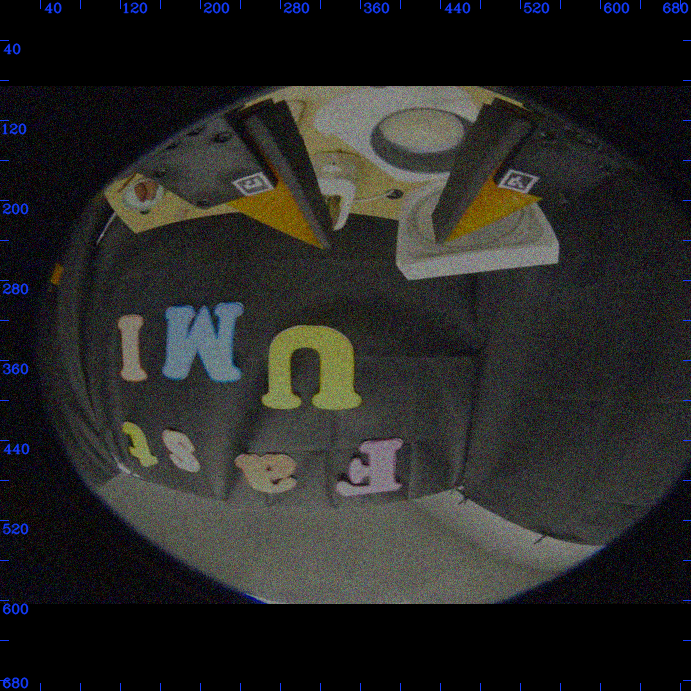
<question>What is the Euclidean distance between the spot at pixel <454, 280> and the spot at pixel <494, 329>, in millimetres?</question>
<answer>283 millimeters</answer>
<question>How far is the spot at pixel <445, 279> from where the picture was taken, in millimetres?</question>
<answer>825 millimeters</answer>
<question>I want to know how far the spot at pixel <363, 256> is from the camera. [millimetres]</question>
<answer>801 millimeters</answer>
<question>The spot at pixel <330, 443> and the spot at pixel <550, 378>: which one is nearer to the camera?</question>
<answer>the spot at pixel <550, 378></answer>
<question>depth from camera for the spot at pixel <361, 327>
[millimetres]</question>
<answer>804 millimeters</answer>
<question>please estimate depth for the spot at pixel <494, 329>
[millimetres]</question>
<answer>752 millimeters</answer>
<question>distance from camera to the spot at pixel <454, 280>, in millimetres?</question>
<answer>828 millimeters</answer>
